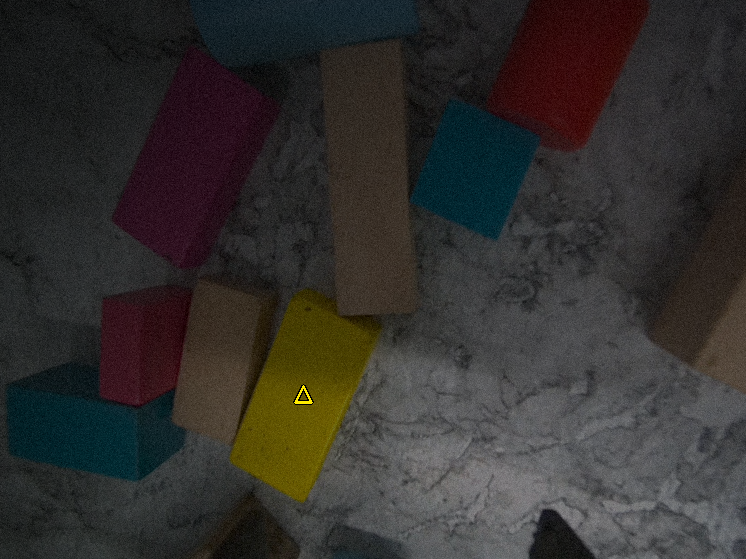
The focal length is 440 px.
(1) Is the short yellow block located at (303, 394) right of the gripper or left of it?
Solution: left
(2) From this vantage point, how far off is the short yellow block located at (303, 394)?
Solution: 14.2 centimeters
